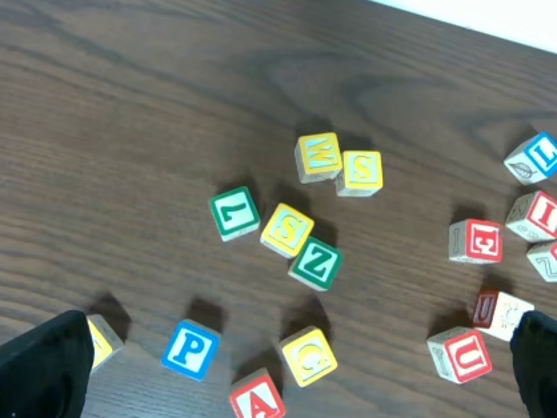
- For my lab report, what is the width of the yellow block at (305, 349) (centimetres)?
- 2.9 cm.
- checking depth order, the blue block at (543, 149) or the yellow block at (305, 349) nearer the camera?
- The yellow block.
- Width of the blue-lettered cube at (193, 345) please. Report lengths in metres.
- 0.031 m.
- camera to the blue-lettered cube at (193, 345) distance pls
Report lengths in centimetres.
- 28.9 cm.
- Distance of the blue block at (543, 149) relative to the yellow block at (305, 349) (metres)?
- 0.254 m.
